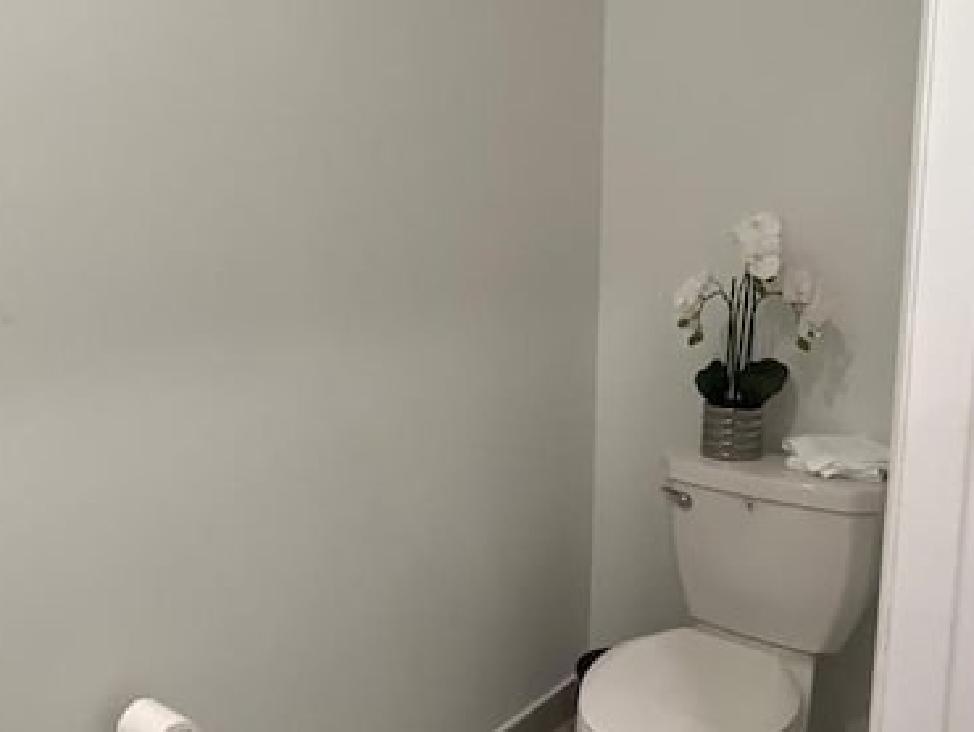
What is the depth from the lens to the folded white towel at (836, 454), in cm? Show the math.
Opposite edges: (784, 457), (888, 458)
True size across the line of sight ~ 19.0 cm
Apparent size = sqrt((888 - 784)**2 + (458 - 457)**2) = 104 px
Focal length ~ 890 px
Distance = focal length * true size / apparent size = 890 * 19.0 / 104 = 162.6 cm
